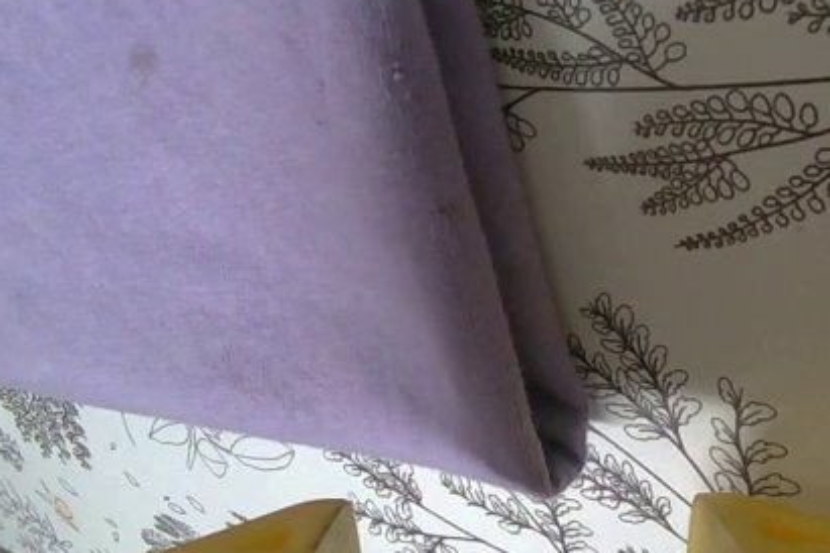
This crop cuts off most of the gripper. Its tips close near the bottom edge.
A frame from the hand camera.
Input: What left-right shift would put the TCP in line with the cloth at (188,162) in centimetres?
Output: Left by 5.0 cm
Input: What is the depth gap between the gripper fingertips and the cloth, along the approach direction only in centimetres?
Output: 4.3 cm
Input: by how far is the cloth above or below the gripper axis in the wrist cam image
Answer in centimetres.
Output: Up by 3.1 cm
